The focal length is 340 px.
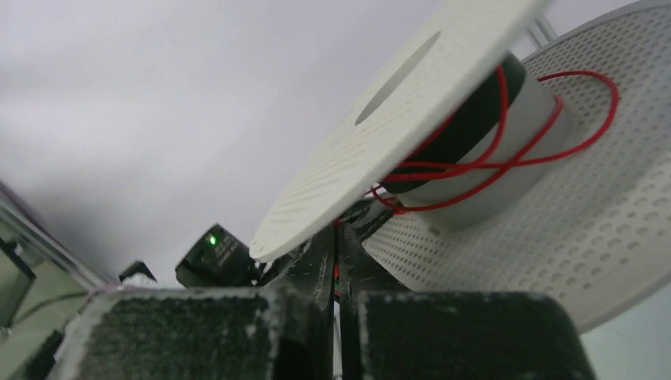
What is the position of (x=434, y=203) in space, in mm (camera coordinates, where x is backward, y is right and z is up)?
(-151, 43, -5)

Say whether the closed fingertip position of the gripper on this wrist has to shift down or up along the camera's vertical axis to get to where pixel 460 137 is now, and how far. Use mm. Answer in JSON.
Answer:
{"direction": "up", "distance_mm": 38}

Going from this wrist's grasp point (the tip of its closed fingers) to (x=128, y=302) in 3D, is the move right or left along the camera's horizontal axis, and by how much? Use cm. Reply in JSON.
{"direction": "left", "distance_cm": 2.1}

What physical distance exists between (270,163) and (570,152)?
24.82 inches

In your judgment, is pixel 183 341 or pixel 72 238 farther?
pixel 72 238

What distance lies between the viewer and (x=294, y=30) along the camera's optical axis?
66.5 centimetres

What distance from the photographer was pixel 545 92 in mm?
136

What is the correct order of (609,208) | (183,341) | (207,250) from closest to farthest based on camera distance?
(183,341) → (609,208) → (207,250)

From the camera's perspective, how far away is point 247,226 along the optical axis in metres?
0.73

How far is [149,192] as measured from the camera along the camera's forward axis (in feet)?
2.26

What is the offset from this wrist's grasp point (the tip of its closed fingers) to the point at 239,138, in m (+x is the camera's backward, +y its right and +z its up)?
(-0.541, -0.200, 0.123)

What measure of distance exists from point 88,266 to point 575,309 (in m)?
0.84

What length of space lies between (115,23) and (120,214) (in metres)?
0.37

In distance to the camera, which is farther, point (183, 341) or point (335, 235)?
point (335, 235)

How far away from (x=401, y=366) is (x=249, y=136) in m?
0.70

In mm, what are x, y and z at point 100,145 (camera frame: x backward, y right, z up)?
(-659, -464, 90)

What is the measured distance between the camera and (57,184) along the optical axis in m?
0.66

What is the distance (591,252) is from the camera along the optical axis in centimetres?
9.4

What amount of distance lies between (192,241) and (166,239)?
53 mm

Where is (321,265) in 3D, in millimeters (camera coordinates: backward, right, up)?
(-95, -5, -21)

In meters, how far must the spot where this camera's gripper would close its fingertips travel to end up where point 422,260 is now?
0.05

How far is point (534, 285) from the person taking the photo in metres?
0.10

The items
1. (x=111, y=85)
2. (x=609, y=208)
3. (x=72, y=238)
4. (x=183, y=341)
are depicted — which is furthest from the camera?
(x=72, y=238)

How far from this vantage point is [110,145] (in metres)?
0.66

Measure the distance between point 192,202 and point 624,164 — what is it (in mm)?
716

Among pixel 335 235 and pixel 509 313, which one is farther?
pixel 335 235

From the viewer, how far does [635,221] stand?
0.290 feet
